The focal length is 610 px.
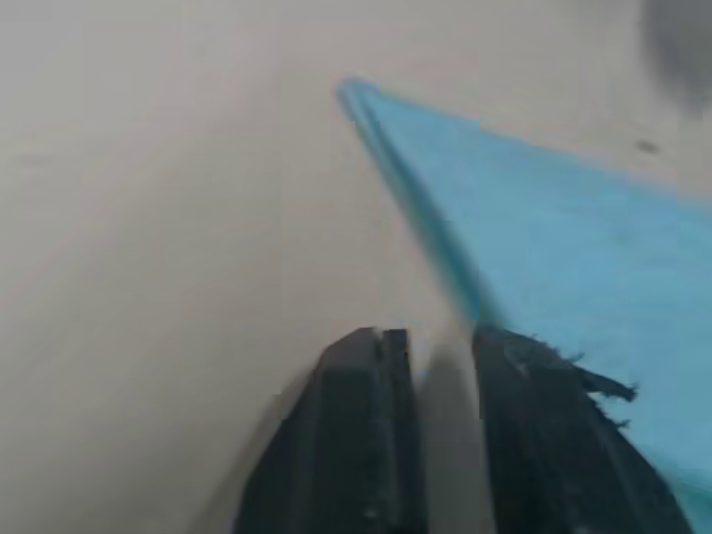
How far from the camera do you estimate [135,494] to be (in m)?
0.08

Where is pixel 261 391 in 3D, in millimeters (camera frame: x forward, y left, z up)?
(95, 15, -20)

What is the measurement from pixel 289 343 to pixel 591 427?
53 millimetres

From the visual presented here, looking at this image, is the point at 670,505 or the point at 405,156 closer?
the point at 670,505

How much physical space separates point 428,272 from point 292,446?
5.5 centimetres

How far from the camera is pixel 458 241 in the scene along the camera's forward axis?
11.7 centimetres

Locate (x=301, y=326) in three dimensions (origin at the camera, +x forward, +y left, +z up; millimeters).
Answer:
(106, 9, -10)

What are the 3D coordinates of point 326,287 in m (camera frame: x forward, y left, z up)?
(0.112, 0.005, -0.004)

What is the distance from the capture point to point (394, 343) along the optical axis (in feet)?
0.27

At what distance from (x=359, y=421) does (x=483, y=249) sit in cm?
6.1

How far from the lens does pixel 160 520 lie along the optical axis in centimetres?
8.2

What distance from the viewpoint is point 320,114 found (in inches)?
5.37

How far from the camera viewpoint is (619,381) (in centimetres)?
10.5

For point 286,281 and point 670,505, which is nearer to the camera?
point 670,505

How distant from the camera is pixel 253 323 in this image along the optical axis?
0.10 metres

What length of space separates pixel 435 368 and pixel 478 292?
18 mm

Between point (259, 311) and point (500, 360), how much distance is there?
0.04 m

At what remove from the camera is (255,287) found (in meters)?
0.11

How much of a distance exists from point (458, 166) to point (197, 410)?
0.07m

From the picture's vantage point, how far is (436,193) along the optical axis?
0.12 metres
